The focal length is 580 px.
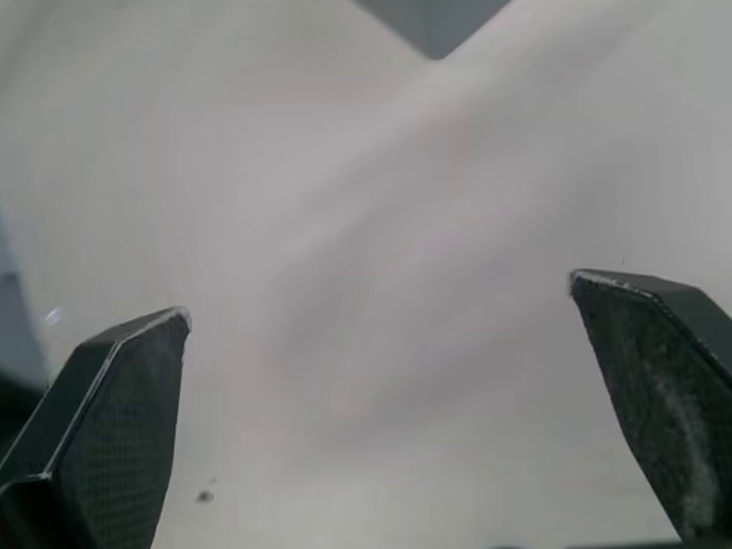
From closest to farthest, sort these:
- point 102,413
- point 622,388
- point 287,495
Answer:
point 102,413, point 622,388, point 287,495

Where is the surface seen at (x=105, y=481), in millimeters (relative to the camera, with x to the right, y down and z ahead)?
(-31, 25, 67)

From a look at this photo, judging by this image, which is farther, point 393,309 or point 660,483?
point 393,309

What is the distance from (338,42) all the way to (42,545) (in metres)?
0.17

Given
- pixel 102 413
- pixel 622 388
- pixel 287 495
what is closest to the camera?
pixel 102 413

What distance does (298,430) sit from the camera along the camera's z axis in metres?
0.16

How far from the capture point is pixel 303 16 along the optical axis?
0.20 metres

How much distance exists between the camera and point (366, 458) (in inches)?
5.94

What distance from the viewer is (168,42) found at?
8.08 inches

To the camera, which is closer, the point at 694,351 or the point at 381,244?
the point at 694,351

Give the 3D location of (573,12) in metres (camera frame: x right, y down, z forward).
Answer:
(0.065, -0.082, 0.182)

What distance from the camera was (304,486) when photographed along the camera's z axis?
5.95 inches

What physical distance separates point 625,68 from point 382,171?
0.255 feet

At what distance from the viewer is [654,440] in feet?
0.27

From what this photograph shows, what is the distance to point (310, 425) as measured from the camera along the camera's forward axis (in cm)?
15.6

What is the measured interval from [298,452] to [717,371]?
110mm

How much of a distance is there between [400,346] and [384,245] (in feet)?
0.10

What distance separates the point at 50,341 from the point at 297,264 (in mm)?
86

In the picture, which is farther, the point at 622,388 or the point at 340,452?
the point at 340,452

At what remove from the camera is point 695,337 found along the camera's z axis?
0.236ft

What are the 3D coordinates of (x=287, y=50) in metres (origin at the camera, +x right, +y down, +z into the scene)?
(-0.027, -0.076, 0.195)

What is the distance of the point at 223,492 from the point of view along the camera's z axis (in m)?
0.15
